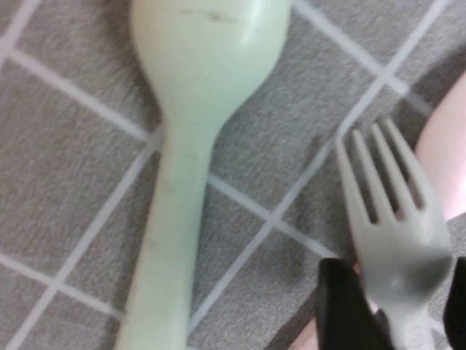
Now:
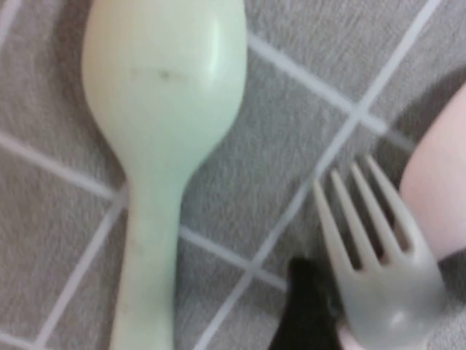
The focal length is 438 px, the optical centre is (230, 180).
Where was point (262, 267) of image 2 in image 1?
[282, 219]
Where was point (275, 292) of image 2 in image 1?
[292, 244]
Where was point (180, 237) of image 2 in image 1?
[208, 183]
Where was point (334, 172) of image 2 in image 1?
[356, 132]
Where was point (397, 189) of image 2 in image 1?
[414, 152]
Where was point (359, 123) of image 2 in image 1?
[385, 86]
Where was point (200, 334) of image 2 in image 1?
[215, 280]
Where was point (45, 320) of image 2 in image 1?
[69, 256]
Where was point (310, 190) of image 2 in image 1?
[333, 148]
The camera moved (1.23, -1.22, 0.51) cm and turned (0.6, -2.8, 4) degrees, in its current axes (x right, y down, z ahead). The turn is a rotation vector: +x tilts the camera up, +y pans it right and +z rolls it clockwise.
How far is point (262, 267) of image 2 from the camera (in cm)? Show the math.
In image 1: (282, 219)
Lens distortion: small
With the camera's turn undone = (282, 219) rotated by (-0.6, 2.8, -4) degrees = (307, 219)
Disparity in y = 219 - 267 = -48 px
Pixels from centre = 219 - 180 = 39 px
Depth = (focal length × move down - pixels from centre × move ahead) / disparity = (438 × (-1.22) - 39 × 0.51) / (-48) = (-534.36 - 19.89) / (-48) = -554.25 / (-48) = 11.5 cm
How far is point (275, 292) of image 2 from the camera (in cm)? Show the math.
In image 1: (292, 244)
Lens distortion: small
With the camera's turn undone = (292, 244) rotated by (-0.6, 2.8, -4) degrees = (319, 244)
Disparity in y = 244 - 292 = -48 px
Pixels from centre = 244 - 180 = 64 px
Depth = (focal length × move down - pixels from centre × move ahead) / disparity = (438 × (-1.22) - 64 × 0.51) / (-48) = (-534.36 - 32.64) / (-48) = -567 / (-48) = 11.8 cm
